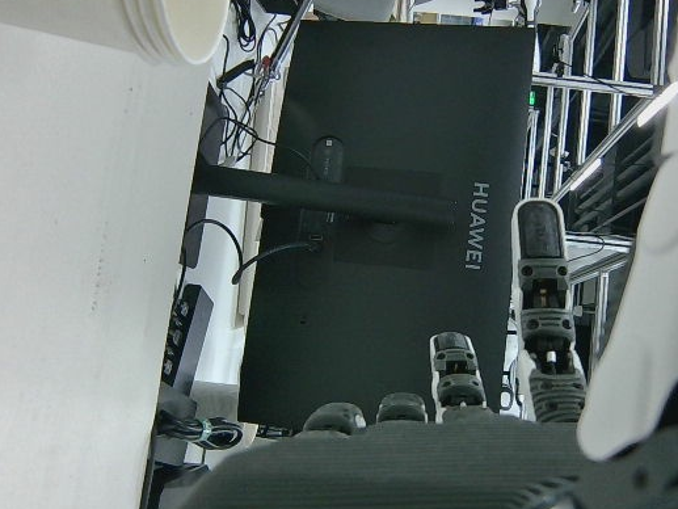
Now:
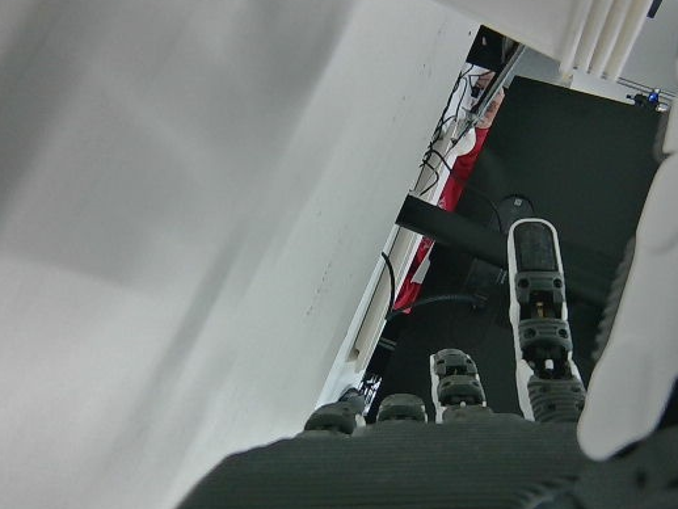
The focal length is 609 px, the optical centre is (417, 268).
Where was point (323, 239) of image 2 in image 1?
[75, 241]
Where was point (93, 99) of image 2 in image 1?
out of view
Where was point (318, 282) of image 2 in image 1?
[92, 279]
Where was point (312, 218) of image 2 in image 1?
[46, 228]
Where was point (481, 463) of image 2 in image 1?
on the gripper
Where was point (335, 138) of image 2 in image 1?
[37, 153]
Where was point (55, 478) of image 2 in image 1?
out of view
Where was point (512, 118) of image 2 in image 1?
[305, 63]
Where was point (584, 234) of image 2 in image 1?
[393, 158]
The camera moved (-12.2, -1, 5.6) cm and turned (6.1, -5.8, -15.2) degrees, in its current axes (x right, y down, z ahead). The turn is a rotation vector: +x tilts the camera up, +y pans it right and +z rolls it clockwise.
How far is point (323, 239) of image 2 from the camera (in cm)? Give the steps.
Same point in image 1: (75, 241)
Lens distortion: small
With the camera's turn undone = (75, 241) rotated by (-6.1, 5.8, 15.2) degrees = (163, 229)
Parallax in x = 163 - 323 = -160 px
Pixels from centre = 163 - 417 = -254 px
Depth = (focal length * move right - pixels from centre * move ahead) / parallax = (609 * (-12.2) - (-254) * 5.6) / (-160) = (-7429.8 - (-1422.4)) / (-160) = -6007.4 / (-160) = 37.5 cm
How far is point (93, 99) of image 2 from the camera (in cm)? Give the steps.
Same point in image 1: out of view, so can't triangulate
Depth ~ 15.6 cm
